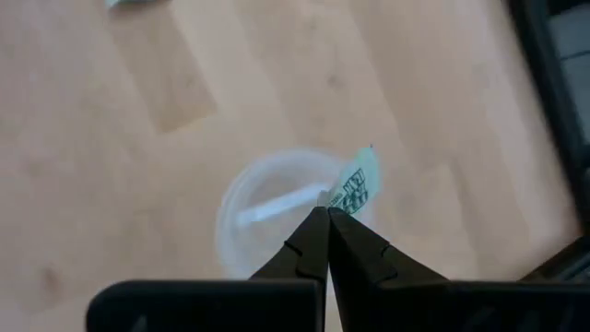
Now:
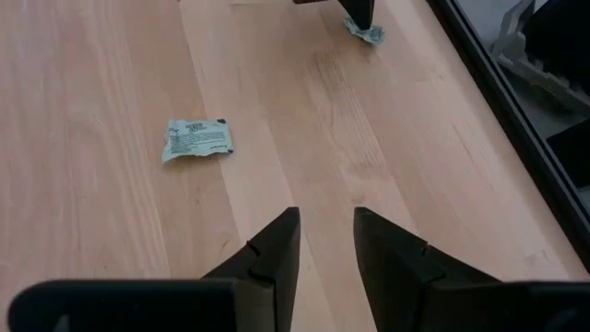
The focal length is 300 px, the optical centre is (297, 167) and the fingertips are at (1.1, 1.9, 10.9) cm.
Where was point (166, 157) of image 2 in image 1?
[110, 1]
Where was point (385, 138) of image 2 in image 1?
out of view
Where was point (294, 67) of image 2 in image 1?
out of view
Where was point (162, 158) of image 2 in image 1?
[106, 2]
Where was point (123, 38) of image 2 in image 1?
out of view
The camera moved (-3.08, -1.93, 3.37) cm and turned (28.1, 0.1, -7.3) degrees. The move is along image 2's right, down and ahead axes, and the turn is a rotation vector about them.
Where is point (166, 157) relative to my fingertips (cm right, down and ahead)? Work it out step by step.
Match in image 1: (110, 1)
Lens distortion: small
With the camera's turn undone = (110, 1) rotated by (-28.1, -0.1, 7.3) degrees = (146, 144)
Disparity in x = 146 − 166 = -20 px
Pixels from centre = 146 − 297 = -151 px
Depth = (focal length × move right − pixels from centre × move ahead) ÷ disparity = (300 × (-3.08) − (-151) × 3.37) ÷ (-20) = (-924 − (-508.87)) ÷ (-20) = -415.13 ÷ (-20) = 20.8 cm
Right of the camera = (x − centre x) × depth ÷ focal length = (166 − 297) × 20.8 ÷ 300 = -9.1 cm
Down from the camera = (y − centre y) × depth ÷ focal length = (157 − 167) × 20.8 ÷ 300 = -0.7 cm
Offset = (right, down, depth) − fingertips = (-9.1, -0.7, 20.8) − (1.1, 1.9, 10.9) = (-10.2, -2.6, 9.9) cm
Would closing now pinch that exact spot? no
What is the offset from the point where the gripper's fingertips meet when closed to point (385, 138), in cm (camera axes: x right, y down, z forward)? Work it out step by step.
Match in image 1: out of view, so can't triangulate
Depth by eye ≈ 27.3 cm
Right of the camera = (x − centre x) × depth ÷ focal length = (385 − 297) × 27.3 ÷ 300 = 8.0 cm
Down from the camera = (y − centre y) × depth ÷ focal length = (138 − 167) × 27.3 ÷ 300 = -2.6 cm
Offset = (right, down, depth) − fingertips = (8.0, -2.6, 27.3) − (1.1, 1.9, 10.9) = (6.9, -4.5, 16.4) cm
Would closing now pinch that exact spot? no
